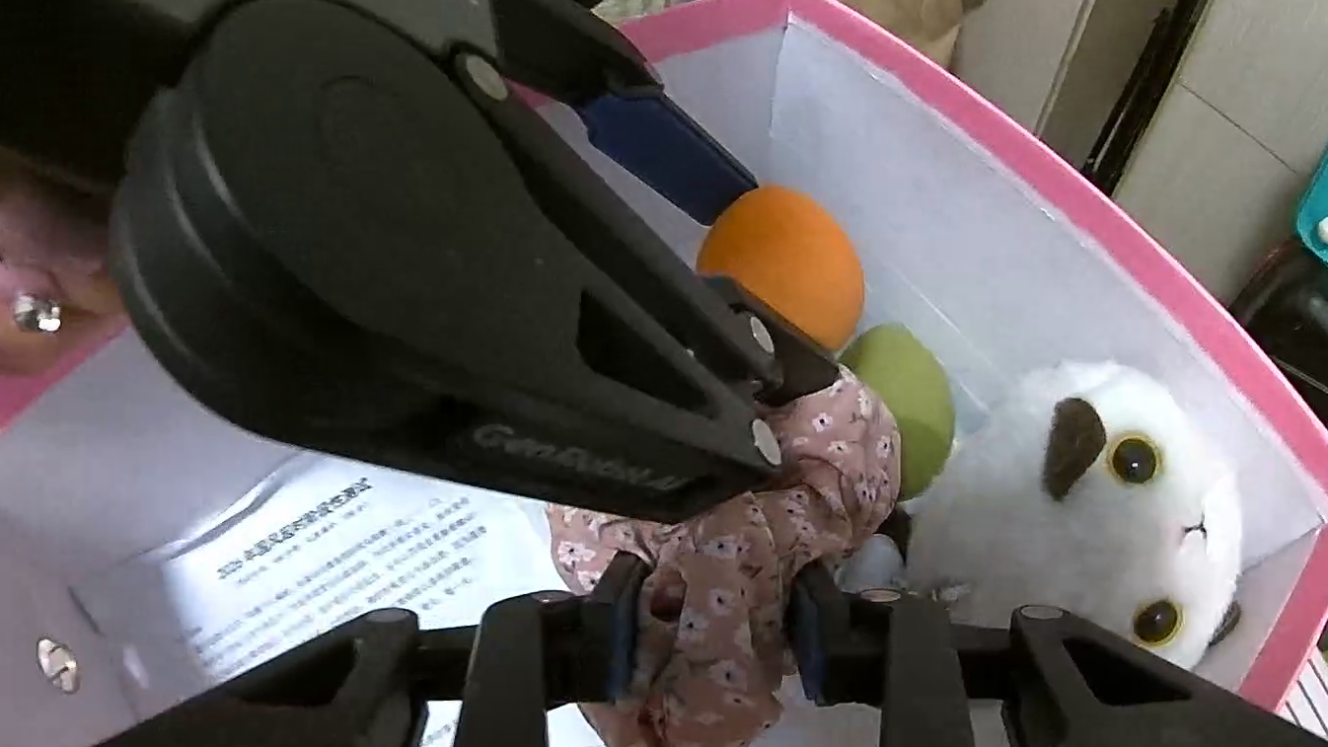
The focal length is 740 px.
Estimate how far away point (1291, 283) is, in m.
0.508
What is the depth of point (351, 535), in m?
0.205
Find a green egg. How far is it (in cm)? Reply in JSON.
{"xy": [884, 356], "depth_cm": 21.3}
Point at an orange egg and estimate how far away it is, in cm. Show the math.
Position in the image: (774, 241)
Edges: (721, 215), (863, 300)
Size in pixels = sqrt((863 - 721)^2 + (300 - 215)^2) = 165 px
Physical size ≈ 3.9 cm
Depth = focal length * physical size / size in pixels = 740 * 3.9 / 165 = 17.5 cm
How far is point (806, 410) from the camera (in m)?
0.157
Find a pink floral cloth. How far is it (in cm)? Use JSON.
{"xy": [714, 659], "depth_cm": 11.2}
